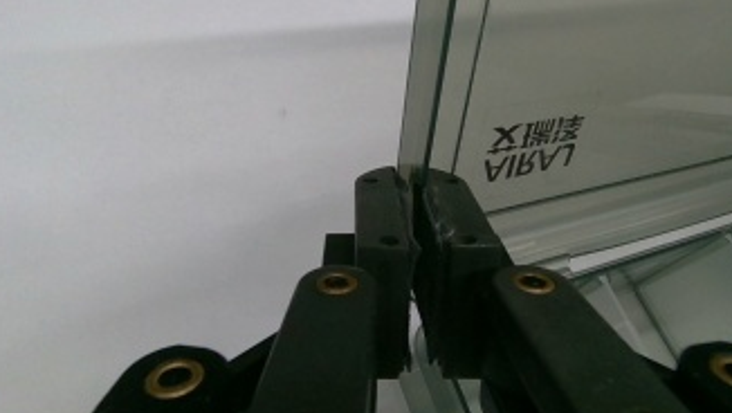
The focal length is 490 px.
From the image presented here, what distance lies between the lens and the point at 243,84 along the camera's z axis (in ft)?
0.607

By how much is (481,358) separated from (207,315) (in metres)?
0.086

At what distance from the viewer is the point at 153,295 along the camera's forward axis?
0.457ft

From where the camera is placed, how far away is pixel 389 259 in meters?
0.083

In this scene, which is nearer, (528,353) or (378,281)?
(528,353)

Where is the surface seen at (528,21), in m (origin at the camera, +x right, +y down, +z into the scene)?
(0.033, -0.037, 0.097)

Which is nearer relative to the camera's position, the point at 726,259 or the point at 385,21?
the point at 726,259

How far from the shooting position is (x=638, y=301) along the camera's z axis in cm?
16.8

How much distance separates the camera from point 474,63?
3.88 inches

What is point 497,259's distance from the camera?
0.081 meters

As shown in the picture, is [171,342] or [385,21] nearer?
[171,342]

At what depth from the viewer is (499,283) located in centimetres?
7.4

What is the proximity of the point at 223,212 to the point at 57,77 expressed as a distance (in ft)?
0.256

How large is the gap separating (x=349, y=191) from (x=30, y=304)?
0.098 meters

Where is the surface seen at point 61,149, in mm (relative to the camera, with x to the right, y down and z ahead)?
(-97, -18, 156)

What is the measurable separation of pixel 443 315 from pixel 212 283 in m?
0.085

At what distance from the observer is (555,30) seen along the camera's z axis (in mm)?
101

